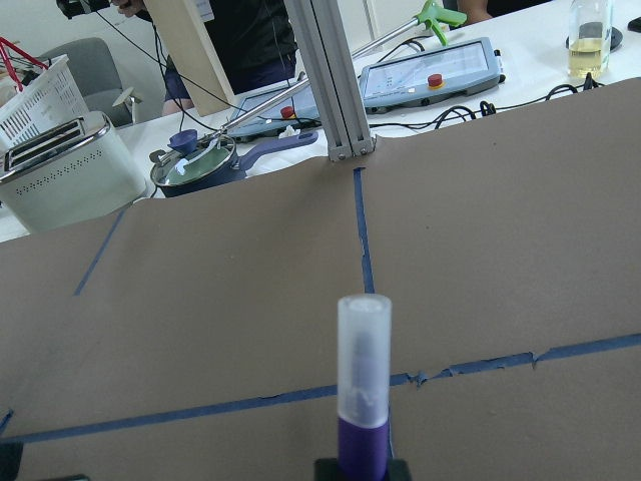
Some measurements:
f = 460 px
The scene depth at the spot at (200, 108) is 127.7 centimetres.
The scene depth at the spot at (84, 129) is 91.0 centimetres.
The scene depth at the spot at (199, 75) is 122.2 centimetres.
